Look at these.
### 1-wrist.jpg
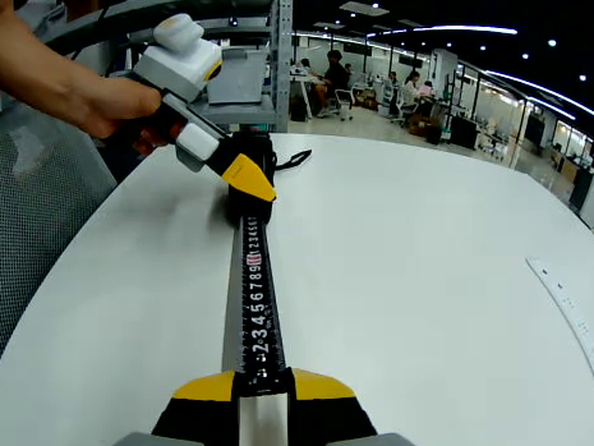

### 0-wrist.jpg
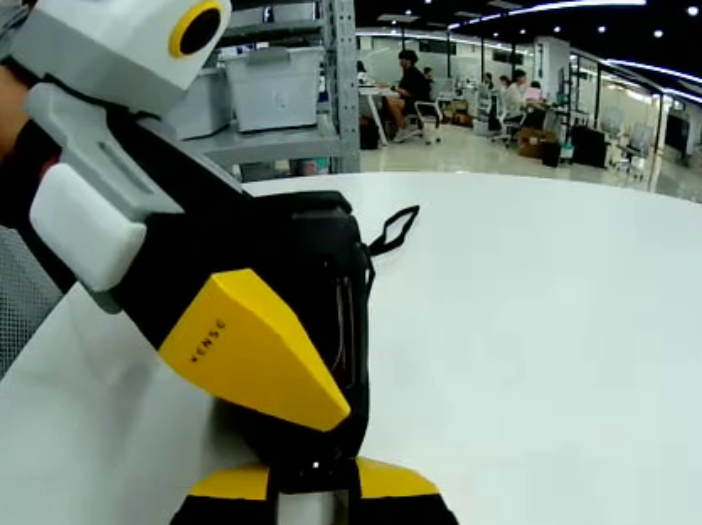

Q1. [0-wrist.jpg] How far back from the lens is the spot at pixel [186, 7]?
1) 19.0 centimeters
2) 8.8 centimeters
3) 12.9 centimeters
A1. 2

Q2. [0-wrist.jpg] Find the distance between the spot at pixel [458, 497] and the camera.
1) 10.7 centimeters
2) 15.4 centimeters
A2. 1

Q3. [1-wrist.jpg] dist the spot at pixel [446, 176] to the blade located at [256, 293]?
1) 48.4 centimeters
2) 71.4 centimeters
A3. 1

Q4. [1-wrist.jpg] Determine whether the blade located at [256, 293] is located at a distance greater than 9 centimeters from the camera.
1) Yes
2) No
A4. 1

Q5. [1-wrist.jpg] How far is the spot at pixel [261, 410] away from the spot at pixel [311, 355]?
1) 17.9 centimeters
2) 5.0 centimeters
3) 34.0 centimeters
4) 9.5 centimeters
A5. 2

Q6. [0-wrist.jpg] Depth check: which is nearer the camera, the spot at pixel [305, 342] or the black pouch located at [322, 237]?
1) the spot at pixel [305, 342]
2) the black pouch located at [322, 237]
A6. 1

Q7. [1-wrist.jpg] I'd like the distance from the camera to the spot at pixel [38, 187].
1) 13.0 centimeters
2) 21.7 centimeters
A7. 2

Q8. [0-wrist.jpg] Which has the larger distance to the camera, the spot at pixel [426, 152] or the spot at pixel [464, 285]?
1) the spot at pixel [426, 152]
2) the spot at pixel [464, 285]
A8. 1

